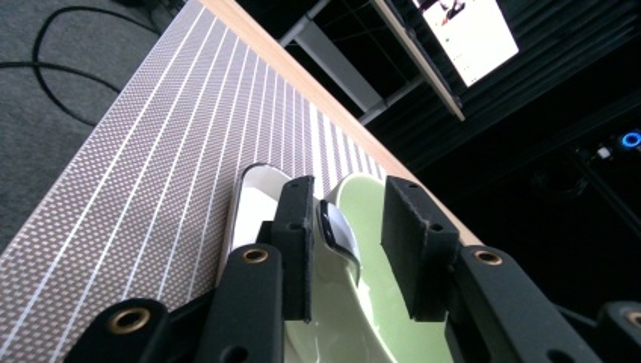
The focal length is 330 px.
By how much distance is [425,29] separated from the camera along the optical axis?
190.3cm

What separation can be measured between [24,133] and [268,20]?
1.676 meters

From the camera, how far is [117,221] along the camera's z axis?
13.9 cm

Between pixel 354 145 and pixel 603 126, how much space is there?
1.607 meters

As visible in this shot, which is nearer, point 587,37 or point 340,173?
point 340,173

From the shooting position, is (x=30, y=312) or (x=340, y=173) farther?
(x=340, y=173)

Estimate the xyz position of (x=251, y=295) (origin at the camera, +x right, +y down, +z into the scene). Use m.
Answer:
(-0.012, 0.020, 0.057)

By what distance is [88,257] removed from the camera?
12.3cm

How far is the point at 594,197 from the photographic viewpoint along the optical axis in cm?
141.5

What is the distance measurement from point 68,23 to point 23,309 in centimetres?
132.9

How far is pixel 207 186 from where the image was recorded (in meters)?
0.189

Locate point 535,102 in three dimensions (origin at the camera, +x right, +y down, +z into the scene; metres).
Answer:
(0.988, -0.366, 1.494)

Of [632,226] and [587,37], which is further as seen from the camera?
[587,37]

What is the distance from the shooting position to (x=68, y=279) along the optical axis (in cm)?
11.5

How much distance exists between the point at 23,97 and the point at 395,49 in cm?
181.6

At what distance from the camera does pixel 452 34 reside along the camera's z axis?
1900 millimetres

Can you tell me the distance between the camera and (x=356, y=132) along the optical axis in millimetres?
449
